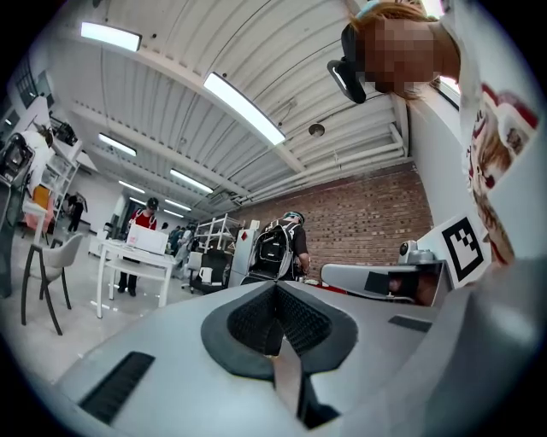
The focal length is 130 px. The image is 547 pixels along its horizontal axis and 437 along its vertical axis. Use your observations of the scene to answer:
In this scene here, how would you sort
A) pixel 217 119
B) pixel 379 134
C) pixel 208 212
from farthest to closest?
pixel 208 212 → pixel 217 119 → pixel 379 134

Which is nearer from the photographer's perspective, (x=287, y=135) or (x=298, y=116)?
(x=298, y=116)

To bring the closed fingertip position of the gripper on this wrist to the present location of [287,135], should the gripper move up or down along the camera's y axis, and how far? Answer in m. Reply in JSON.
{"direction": "up", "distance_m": 1.350}

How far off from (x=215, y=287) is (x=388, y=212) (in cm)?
270.7

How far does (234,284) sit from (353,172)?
115.63 inches

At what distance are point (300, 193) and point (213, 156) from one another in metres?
2.11

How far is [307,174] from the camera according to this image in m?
2.17

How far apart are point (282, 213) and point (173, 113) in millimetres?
2891

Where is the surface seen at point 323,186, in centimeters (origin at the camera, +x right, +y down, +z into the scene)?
(94.7, -60.0, 236.3)

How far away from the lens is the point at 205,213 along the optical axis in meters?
5.52

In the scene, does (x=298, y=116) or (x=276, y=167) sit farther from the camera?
(x=276, y=167)

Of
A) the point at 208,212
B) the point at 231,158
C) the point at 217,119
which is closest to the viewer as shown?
the point at 217,119

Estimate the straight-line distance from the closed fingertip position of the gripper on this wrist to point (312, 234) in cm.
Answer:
220.6

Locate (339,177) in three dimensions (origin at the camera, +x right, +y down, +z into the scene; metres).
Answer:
(1.175, -0.729, 2.122)

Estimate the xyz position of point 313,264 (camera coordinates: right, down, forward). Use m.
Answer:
(0.638, 0.770, 2.002)

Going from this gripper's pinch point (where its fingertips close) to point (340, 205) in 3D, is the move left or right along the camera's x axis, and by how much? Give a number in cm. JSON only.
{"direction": "right", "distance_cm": 109.5}

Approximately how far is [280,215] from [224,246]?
2.41 m

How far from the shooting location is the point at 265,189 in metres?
2.90

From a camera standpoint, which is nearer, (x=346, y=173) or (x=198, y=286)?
(x=198, y=286)

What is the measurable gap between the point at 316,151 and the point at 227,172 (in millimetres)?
2214

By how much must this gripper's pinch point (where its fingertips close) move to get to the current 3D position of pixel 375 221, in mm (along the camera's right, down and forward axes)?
(1424, 4, 1443)

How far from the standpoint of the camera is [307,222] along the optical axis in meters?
2.35

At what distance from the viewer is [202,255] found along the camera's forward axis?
2.27m

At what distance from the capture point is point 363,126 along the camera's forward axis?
1.42 m

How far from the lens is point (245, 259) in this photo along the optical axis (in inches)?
88.42

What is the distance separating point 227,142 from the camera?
2174 millimetres

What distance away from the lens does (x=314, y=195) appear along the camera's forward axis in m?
2.46
